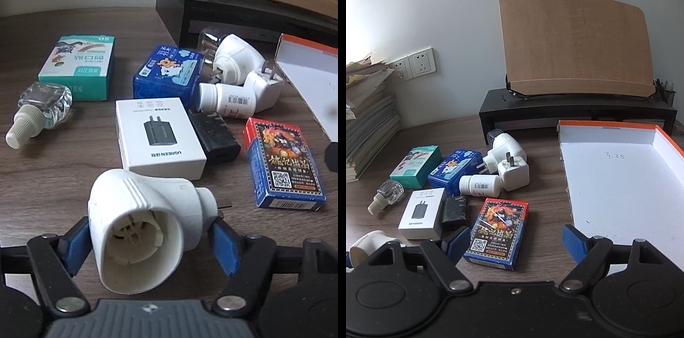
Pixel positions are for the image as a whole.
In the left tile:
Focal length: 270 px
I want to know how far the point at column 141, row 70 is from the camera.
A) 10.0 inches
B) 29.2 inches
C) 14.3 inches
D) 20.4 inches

A) 10.0 inches

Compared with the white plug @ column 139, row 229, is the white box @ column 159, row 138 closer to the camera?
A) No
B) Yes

A) No

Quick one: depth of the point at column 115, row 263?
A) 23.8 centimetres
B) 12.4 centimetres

B) 12.4 centimetres

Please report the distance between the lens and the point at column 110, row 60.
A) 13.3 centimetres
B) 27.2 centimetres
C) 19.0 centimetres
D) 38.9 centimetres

B) 27.2 centimetres

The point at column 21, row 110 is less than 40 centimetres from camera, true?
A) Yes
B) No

A) Yes

